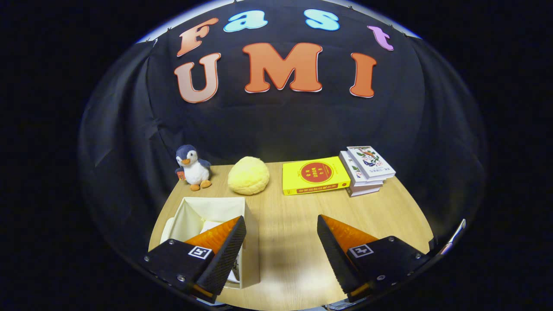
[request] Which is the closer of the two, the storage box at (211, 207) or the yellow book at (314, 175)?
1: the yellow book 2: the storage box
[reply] 2
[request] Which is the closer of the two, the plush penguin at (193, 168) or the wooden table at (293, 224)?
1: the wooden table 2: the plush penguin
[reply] 1
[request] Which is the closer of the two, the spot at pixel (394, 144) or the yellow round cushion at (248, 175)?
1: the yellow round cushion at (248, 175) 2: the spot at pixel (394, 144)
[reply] 1
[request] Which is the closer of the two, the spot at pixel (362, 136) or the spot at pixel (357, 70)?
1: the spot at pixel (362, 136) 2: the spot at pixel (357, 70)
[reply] 2
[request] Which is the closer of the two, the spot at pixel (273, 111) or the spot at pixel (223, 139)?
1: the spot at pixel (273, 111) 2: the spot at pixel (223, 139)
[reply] 1
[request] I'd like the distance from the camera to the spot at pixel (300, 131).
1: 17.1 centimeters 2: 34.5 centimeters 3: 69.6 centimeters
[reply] 3
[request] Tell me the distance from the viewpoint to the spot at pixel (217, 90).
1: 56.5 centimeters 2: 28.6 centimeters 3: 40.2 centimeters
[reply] 1
